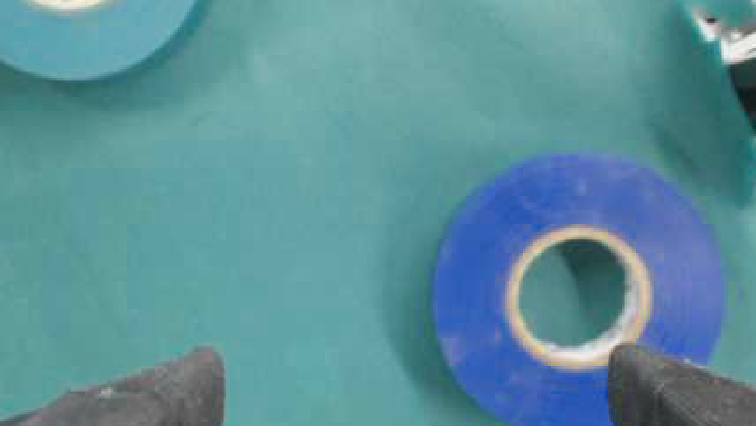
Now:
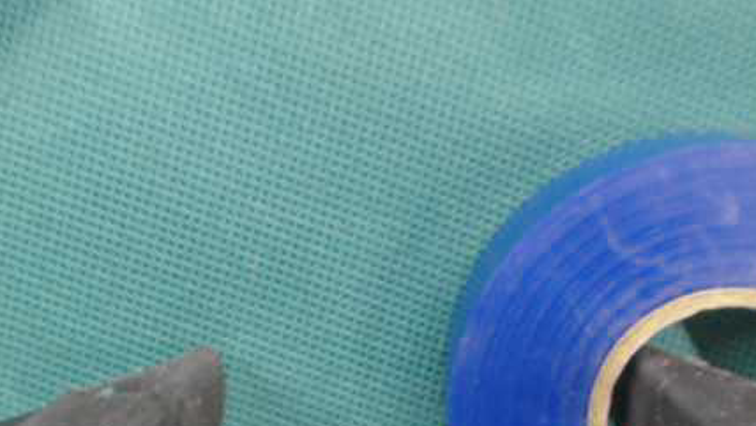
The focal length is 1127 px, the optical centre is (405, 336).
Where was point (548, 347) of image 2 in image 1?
[487, 255]
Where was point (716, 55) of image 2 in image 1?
[582, 112]
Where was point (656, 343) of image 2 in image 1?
[548, 266]
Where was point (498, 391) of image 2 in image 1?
[461, 277]
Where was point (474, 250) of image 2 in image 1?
[451, 210]
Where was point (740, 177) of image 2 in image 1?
[586, 171]
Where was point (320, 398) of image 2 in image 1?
[363, 289]
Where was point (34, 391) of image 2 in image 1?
[204, 279]
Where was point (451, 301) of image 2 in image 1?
[438, 238]
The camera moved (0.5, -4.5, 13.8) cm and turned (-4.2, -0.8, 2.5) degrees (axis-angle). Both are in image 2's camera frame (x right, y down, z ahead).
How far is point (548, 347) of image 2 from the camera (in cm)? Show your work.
In image 1: (487, 255)
Lens distortion: small
With the camera's turn undone = (487, 255) rotated by (4.2, 0.8, -2.5) degrees = (498, 167)
Disparity in y = 167 − 347 = -180 px
Pixels from centre = 167 − 336 = -169 px
Depth = (focal length × move down − pixels from centre × move ahead) / disparity = (1127 × (-4.5) − (-169) × 13.8) / (-180) = (-5071.5 − (-2332.2)) / (-180) = -2739.3 / (-180) = 15.2 cm
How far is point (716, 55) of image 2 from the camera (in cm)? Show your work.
In image 1: (582, 112)
Lens distortion: small
With the camera's turn undone = (582, 112) rotated by (4.2, 0.8, -2.5) degrees = (589, 16)
Disparity in x = 589 − 716 = -127 px
Pixels from centre = 589 − 405 = 184 px
Depth = (focal length × move right − pixels from centre × move ahead) / disparity = (1127 × 0.5 − 184 × 13.8) / (-127) = (563.5 − 2539.2) / (-127) = -1975.7 / (-127) = 15.6 cm
